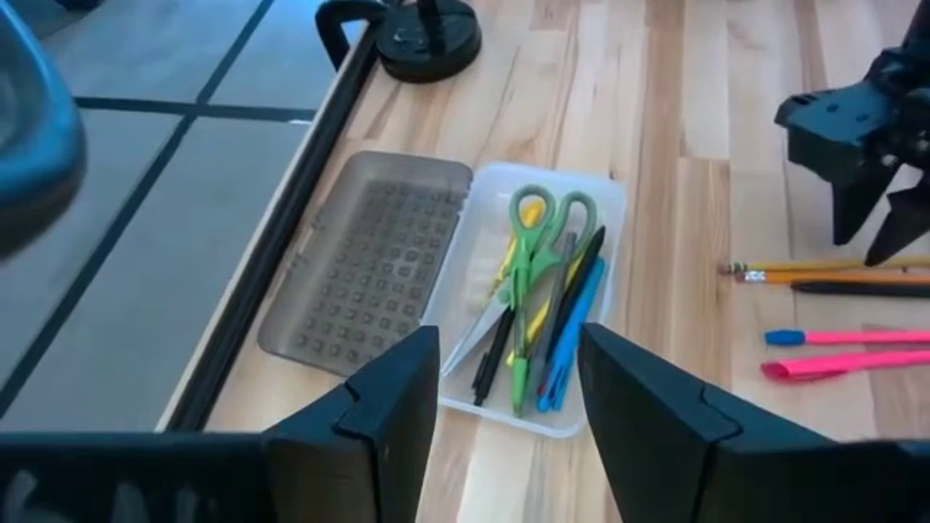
(1) Which side of the orange pencil @ (753,276) do I put my fingers on to slide it farther from the gripper, left or right, in the camera view?
Solution: left
(2) Which side should I shove the pink pencil @ (786,339) from, left or right, so it slides out of the frame across the closer side edge?
Solution: left
